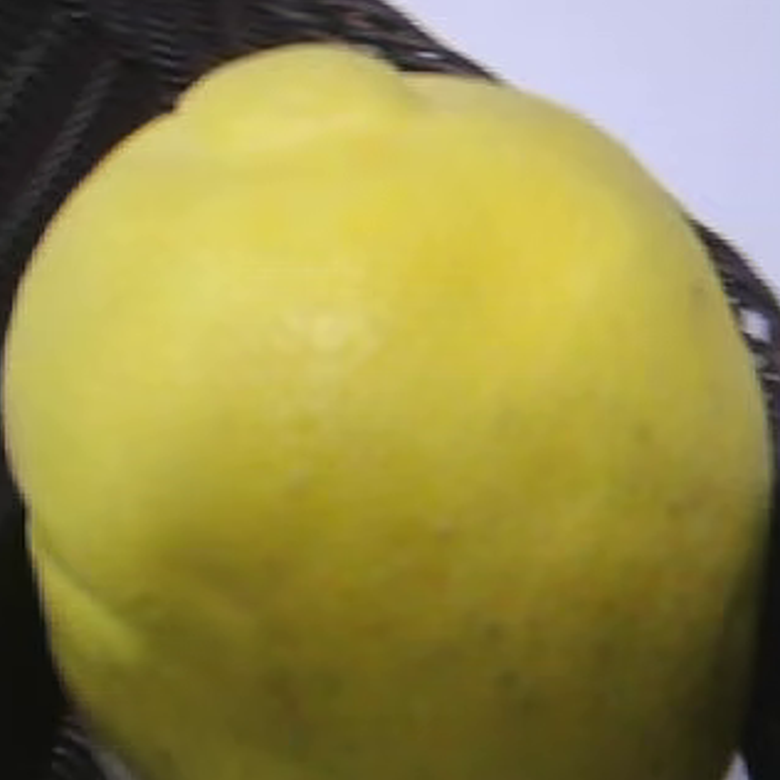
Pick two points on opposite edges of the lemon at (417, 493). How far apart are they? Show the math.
Actual size ≈ 6.1 cm
Endpoints: (23, 493), (768, 493)
Size in pixels = 768 - 23 = 745 px
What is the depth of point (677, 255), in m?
0.097
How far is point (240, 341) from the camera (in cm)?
8.3
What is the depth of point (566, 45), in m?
0.350
